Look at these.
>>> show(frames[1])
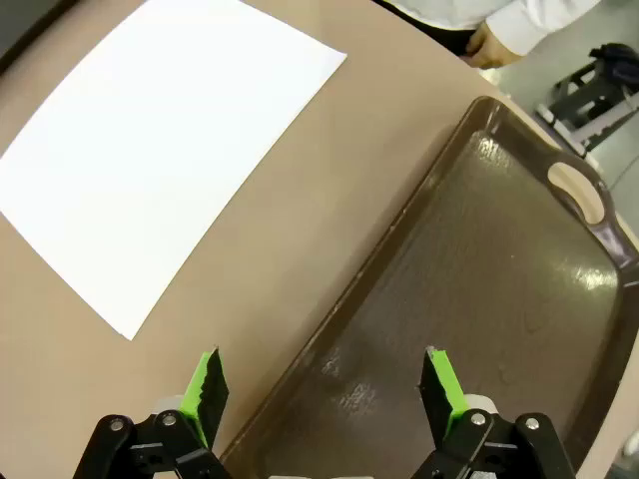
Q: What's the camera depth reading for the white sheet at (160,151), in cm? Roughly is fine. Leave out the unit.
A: 26
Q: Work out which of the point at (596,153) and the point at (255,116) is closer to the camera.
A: point at (255,116)
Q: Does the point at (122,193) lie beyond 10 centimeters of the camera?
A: yes
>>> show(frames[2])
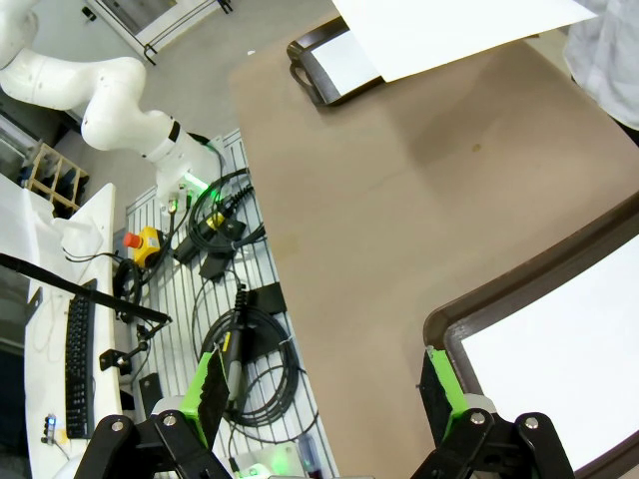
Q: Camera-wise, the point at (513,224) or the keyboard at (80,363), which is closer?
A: point at (513,224)
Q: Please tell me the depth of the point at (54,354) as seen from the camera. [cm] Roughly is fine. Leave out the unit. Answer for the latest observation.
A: 87
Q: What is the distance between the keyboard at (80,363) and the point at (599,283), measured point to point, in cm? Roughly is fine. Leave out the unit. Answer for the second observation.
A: 110
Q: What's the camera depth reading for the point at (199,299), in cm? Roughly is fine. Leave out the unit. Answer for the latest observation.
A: 79
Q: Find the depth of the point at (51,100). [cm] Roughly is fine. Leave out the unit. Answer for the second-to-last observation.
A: 25
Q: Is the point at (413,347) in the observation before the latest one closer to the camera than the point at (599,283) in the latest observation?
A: yes
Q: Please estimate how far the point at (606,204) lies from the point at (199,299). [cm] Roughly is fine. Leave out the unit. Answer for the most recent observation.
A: 80
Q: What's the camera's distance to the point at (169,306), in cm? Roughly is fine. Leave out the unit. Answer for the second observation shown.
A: 83
